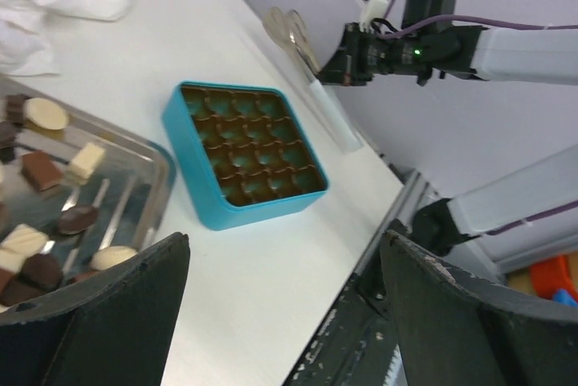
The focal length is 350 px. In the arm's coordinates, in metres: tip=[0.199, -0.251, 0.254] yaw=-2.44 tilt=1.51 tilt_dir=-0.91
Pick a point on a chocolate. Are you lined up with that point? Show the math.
Chocolate: pixel (42, 174)
Going straight down, the gripper lands at: (145, 344)
Error right in the picture: about -0.129 m
Error up in the picture: about 0.133 m
Picture right, in the arm's axes = (cos(yaw), sin(yaw)) = (cos(-2.44), sin(-2.44)) = (-0.764, -0.645)
Picture up, in the arm's axes = (-sin(yaw), cos(yaw)) = (0.645, -0.764)
Move = error right * picture right + error up * picture up = -0.129 * (-0.764, -0.645) + 0.133 * (0.645, -0.764) = (0.184, -0.018) m
New position = tip + move = (0.199, -0.251) + (0.184, -0.018) = (0.383, -0.269) m
Distance to move = sqrt(0.184^2 + (-0.018)^2) = 0.185 m
Lined up (within 0.02 m)? 0.185 >= 0.02, so no
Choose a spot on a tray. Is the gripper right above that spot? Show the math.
Tray: pixel (130, 184)
Going straight down, the gripper lands at: (145, 344)
Error right in the picture: about -0.053 m
Error up in the picture: about 0.161 m
Picture right, in the arm's axes = (cos(yaw), sin(yaw)) = (cos(-2.44), sin(-2.44)) = (-0.764, -0.645)
Picture up, in the arm's axes = (-sin(yaw), cos(yaw)) = (0.645, -0.764)
Move = error right * picture right + error up * picture up = -0.053 * (-0.764, -0.645) + 0.161 * (0.645, -0.764) = (0.144, -0.089) m
New position = tip + move = (0.199, -0.251) + (0.144, -0.089) = (0.343, -0.340) m
Distance to move = sqrt(0.144^2 + (-0.089)^2) = 0.169 m
Lined up (within 0.02 m)? 0.169 >= 0.02, so no
